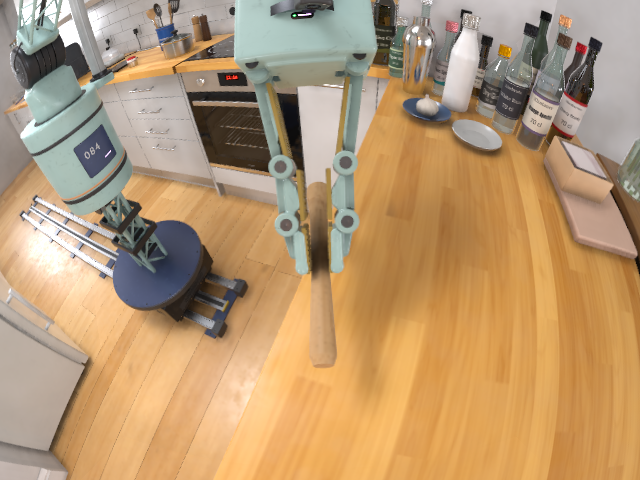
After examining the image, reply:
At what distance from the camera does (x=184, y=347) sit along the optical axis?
1202mm

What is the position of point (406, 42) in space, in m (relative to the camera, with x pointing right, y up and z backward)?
(0.220, 0.503, -0.599)

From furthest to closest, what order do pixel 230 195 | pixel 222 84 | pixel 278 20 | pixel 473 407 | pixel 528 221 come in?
pixel 230 195 > pixel 222 84 > pixel 528 221 > pixel 473 407 > pixel 278 20

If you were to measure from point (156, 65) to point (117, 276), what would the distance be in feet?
3.538

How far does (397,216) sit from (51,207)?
9.721 feet

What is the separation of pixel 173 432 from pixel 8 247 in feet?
8.505

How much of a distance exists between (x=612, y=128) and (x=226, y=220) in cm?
239.4

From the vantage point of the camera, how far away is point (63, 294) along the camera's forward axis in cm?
136.3

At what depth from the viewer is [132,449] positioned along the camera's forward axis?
874 mm

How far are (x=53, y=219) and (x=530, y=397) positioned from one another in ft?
9.876

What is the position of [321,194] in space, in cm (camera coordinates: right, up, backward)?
(0.2, 5.1, -32.2)

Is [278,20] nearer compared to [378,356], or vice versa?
[278,20]

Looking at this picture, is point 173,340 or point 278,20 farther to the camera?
point 173,340

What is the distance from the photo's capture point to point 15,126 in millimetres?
2170

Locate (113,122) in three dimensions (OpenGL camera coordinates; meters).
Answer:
(-1.439, 0.819, -1.554)

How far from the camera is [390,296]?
354 millimetres

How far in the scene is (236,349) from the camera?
1202mm

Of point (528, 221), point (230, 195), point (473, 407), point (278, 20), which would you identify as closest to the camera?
point (278, 20)

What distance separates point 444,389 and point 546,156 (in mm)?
570

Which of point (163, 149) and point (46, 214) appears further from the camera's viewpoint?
point (46, 214)

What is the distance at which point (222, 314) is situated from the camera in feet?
4.252

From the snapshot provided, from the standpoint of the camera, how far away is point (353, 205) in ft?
0.831

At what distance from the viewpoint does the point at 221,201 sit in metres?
1.781
